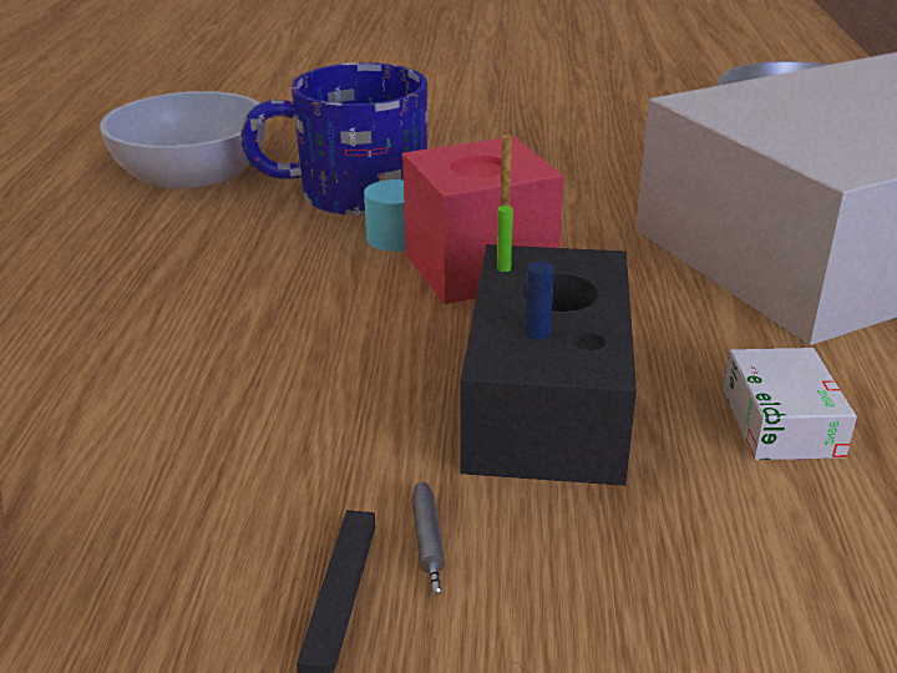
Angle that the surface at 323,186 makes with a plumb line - 2°
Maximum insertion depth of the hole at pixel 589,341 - 0.004 meters
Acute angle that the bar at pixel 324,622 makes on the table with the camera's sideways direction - 82°
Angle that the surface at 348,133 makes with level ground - 89°
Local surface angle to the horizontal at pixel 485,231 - 90°
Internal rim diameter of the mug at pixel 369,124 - 0.076 meters
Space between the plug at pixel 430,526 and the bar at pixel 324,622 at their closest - 0.015 meters
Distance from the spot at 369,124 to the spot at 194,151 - 0.119 meters
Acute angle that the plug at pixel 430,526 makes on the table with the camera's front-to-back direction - 7°
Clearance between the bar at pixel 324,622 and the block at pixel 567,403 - 0.045 meters
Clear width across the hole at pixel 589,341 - 0.013 meters
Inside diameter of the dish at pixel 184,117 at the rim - 0.101 meters
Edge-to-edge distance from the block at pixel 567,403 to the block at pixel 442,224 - 0.028 meters
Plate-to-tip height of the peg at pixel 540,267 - 0.030 meters
